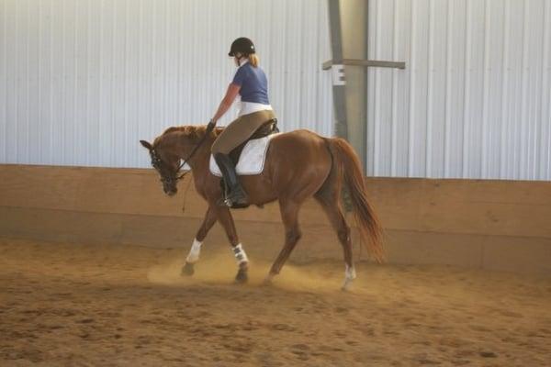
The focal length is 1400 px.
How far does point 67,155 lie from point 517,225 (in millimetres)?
10269

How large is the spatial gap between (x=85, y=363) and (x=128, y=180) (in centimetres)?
1237

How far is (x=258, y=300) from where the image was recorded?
12.5 meters

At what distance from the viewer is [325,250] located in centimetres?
1767

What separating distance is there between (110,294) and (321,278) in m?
3.45

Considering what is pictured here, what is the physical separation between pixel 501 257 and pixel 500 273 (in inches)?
11.9

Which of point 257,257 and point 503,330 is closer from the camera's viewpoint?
point 503,330

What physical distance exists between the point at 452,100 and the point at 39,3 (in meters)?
9.17

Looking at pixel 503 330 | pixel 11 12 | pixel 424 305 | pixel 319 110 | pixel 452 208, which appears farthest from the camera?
pixel 11 12

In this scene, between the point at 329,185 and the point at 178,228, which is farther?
the point at 178,228

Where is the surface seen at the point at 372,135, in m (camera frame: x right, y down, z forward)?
(1.30, -0.65, 18.70)

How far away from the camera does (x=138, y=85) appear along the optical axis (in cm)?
2248

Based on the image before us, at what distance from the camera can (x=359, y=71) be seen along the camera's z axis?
18125 mm

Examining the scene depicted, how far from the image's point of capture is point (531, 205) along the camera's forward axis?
51.2 feet

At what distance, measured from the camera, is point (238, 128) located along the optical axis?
46.1 ft

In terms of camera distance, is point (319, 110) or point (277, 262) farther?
point (319, 110)

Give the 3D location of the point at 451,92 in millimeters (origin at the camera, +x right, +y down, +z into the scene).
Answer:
(2244, -1166, 17828)

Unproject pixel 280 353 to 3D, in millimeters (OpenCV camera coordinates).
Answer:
(32, 1080, 8859)

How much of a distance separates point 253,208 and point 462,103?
10.5 feet

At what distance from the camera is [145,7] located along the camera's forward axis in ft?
72.7

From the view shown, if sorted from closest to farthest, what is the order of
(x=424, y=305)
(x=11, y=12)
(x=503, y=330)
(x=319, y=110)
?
(x=503, y=330)
(x=424, y=305)
(x=319, y=110)
(x=11, y=12)

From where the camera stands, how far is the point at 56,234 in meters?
21.4

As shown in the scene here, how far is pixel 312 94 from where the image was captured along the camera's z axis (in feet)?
64.4
